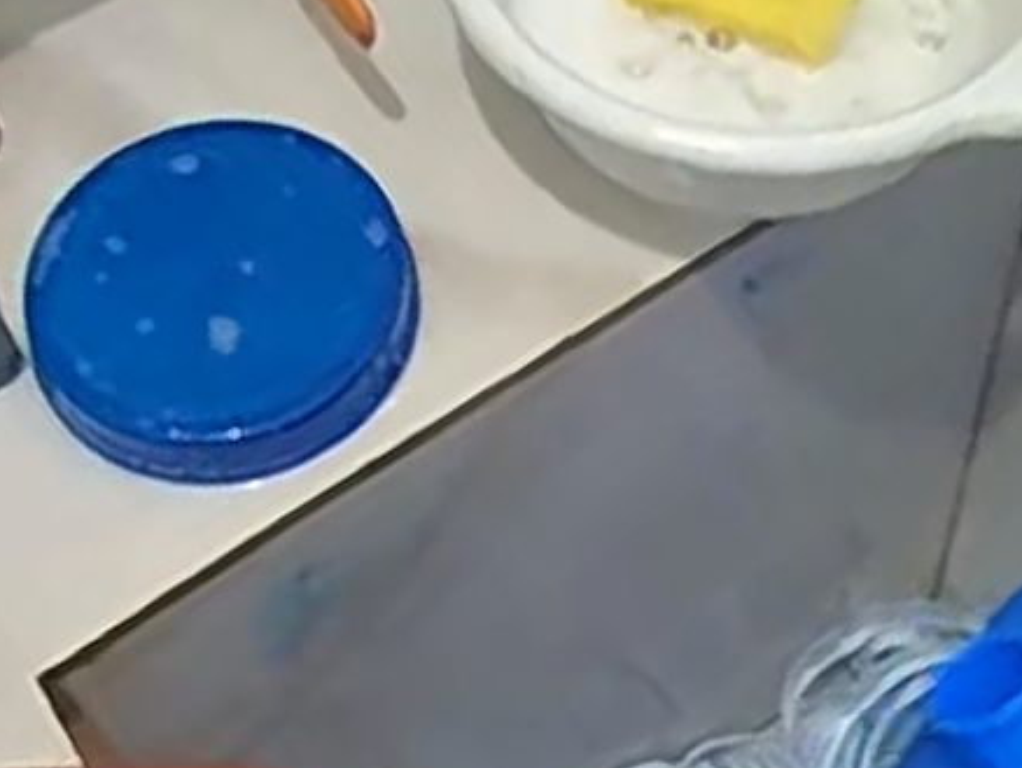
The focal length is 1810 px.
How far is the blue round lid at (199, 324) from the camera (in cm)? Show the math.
Edge pixels: (22, 310), (422, 310)
Real span ≈ 12.9 cm
Span in the image = 422 − 22 = 400 px
Depth = focal length × real span / span in the image = 1810 × 12.9 / 400 = 58.4 cm
